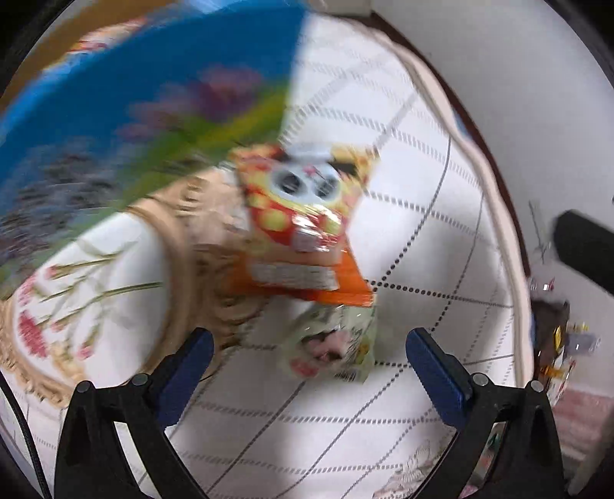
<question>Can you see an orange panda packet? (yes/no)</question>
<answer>yes</answer>
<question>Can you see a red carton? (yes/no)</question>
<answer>no</answer>
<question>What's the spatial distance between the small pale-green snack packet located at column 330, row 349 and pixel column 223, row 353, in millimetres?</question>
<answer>63</answer>
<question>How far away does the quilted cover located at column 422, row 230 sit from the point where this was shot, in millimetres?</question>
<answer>139</answer>
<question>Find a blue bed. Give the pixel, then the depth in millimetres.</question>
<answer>not in this picture</answer>
